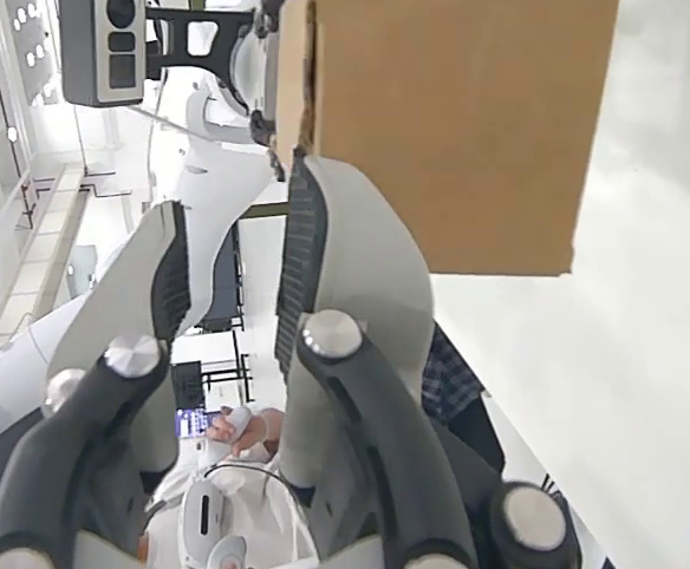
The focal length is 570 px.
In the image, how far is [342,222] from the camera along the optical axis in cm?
10.3

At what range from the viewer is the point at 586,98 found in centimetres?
17.0

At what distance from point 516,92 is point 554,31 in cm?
2.0

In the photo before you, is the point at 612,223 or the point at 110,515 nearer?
the point at 110,515

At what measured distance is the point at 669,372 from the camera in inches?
11.67

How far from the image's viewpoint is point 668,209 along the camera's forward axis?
0.275m

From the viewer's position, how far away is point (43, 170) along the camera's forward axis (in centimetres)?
612.9

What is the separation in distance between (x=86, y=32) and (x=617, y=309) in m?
0.305

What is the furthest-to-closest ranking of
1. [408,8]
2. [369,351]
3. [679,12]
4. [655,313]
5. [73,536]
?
[655,313], [679,12], [408,8], [369,351], [73,536]

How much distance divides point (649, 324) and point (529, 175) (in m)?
0.165

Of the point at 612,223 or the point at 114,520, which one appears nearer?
the point at 114,520

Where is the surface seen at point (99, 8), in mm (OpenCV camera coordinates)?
(-112, -126, 234)

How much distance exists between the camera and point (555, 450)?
1.349ft

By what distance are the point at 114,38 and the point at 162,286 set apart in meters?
0.199

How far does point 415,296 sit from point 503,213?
93 millimetres

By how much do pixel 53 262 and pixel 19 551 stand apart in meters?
6.489

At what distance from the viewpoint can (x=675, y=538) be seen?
1.038ft

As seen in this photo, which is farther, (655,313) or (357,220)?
(655,313)

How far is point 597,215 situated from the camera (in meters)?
0.323

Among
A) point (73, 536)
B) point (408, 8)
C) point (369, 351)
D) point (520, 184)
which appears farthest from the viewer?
point (520, 184)

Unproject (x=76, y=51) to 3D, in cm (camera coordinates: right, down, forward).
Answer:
(-12.8, -11.1, 24.4)

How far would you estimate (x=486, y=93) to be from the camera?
16.4 cm

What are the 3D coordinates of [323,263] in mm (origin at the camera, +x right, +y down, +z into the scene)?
(-4, -4, 101)
